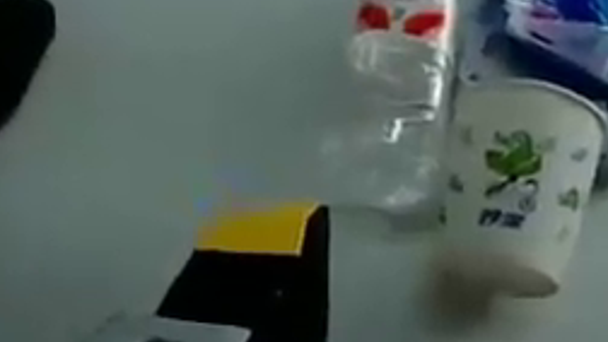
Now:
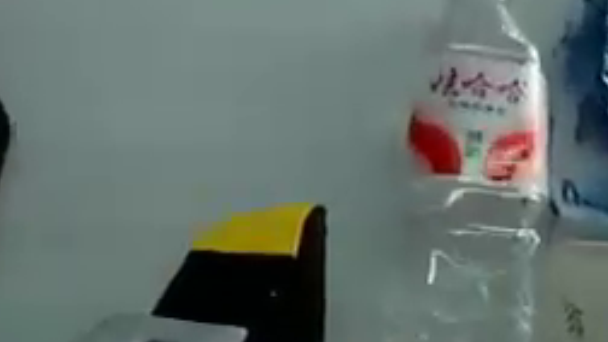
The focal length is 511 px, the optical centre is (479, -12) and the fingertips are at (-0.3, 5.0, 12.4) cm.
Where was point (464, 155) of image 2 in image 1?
[390, 19]
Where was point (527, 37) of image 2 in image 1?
out of view
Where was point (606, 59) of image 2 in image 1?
out of view
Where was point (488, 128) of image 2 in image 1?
[410, 7]
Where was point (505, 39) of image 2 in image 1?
out of view
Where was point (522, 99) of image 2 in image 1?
out of view
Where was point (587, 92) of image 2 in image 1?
[495, 27]
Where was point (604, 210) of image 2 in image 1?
[498, 81]
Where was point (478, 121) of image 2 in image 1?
[403, 3]
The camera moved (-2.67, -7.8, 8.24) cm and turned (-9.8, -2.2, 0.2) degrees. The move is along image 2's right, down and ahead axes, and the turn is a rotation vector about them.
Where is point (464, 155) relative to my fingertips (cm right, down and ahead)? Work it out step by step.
Same point in image 1: (390, 19)
Lens distortion: small
Corrected for the turn = (390, 19) rotated by (9.8, 2.2, -0.2) degrees = (410, -68)
Shift in y = -68 − 155 = -223 px
Pixels from centre = -68 − (-12) = -56 px
Depth = (focal length × move down − pixels from centre × move ahead) / shift = (511 × (-7.8) − (-56) × 8.24) / (-223) = (-3985.8 − (-461.44)) / (-223) = -3524.36 / (-223) = 15.8 cm
Right of the camera ≈ -0.5 cm
Down from the camera ≈ 5.4 cm
Offset = (right, down, depth) − fingertips = (-0.5, 5.4, 15.8) − (-0.3, 5.0, 12.4) = (-0.2, 0.4, 3.4) cm
If I closed now, would that point be between the fingertips? no
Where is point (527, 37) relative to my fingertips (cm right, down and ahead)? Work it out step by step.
Same point in image 1: out of view, so can't triangulate
Depth by eye ≈ 26.0 cm
Right of the camera = (x − centre x) × depth / focal length = (527 − 479) × 26.0 / 511 = 2.4 cm
Down from the camera = (y − centre y) × depth / focal length = (37 − (-12)) × 26.0 / 511 = 2.5 cm
Offset = (right, down, depth) − fingertips = (2.4, 2.5, 26.0) − (-0.3, 5.0, 12.4) = (2.7, -2.5, 13.6) cm
If I closed now, would that point be between the fingertips? no
